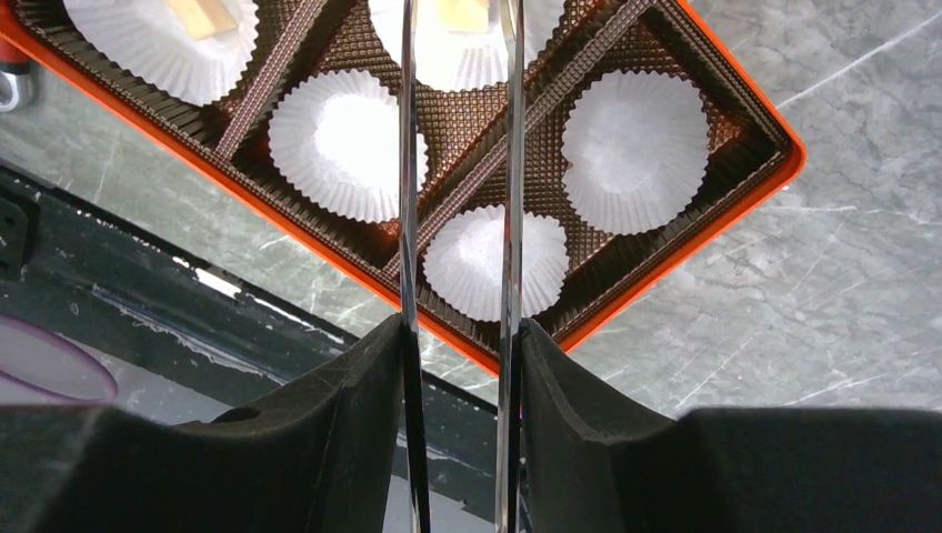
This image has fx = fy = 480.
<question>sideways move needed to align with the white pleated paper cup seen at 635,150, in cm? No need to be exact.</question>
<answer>Lining my fingers up with the white pleated paper cup seen at 635,150 takes a sideways move of 9 cm right.</answer>
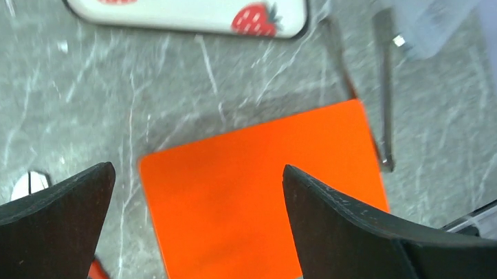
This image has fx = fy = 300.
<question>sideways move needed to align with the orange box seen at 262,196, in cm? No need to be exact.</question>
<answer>Lining my fingers up with the orange box seen at 262,196 takes a sideways move of 7 cm right.</answer>
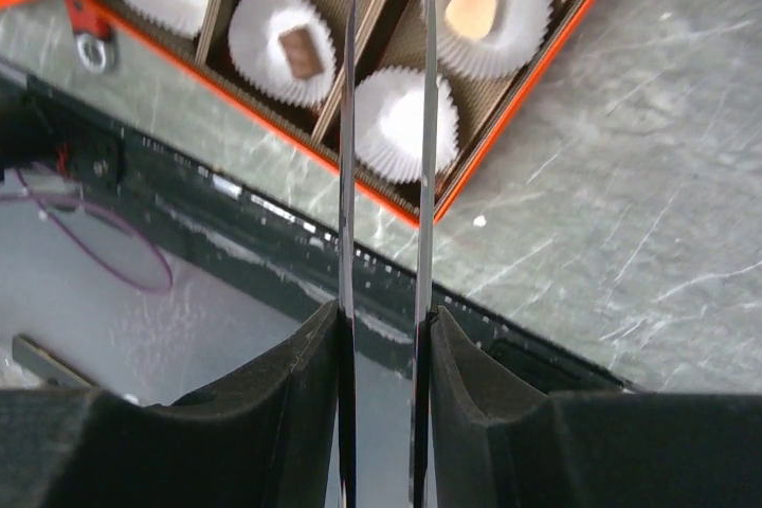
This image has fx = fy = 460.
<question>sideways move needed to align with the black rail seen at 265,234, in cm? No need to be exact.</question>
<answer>Lining my fingers up with the black rail seen at 265,234 takes a sideways move of 13 cm left.</answer>
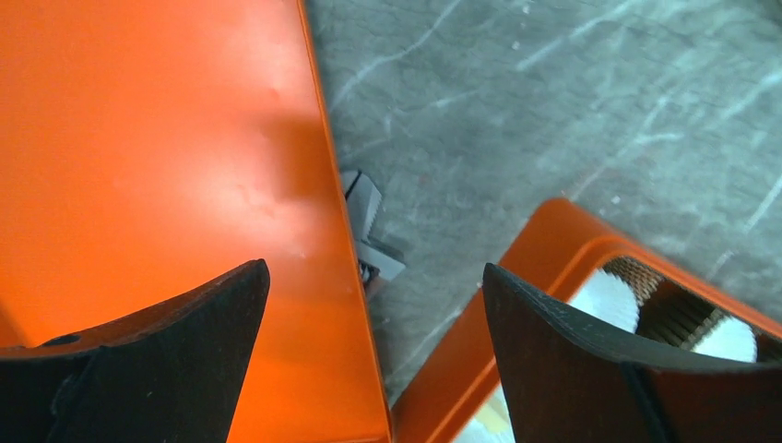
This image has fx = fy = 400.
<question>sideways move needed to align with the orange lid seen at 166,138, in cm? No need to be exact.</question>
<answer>Lining my fingers up with the orange lid seen at 166,138 takes a sideways move of 10 cm left.</answer>
